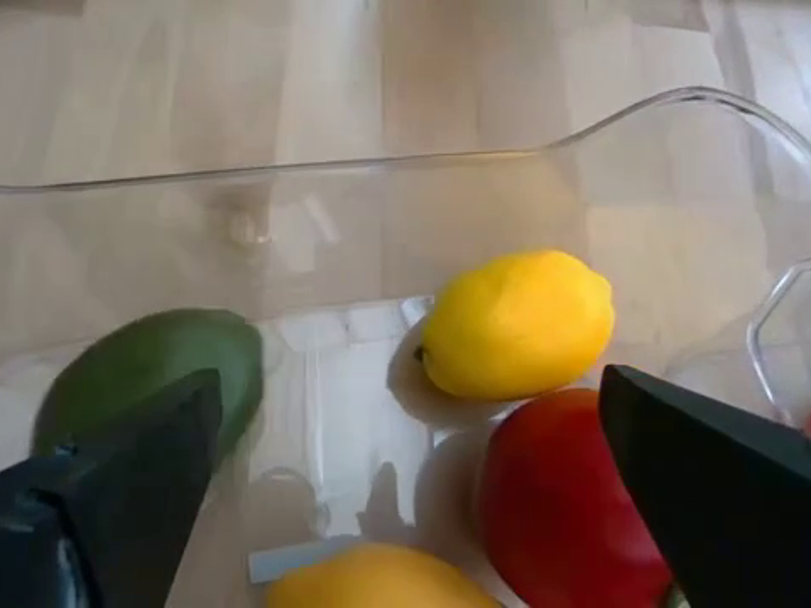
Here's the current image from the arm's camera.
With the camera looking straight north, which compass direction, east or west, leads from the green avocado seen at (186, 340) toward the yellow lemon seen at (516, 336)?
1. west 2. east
2.
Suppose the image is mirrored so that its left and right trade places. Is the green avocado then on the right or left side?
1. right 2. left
1.
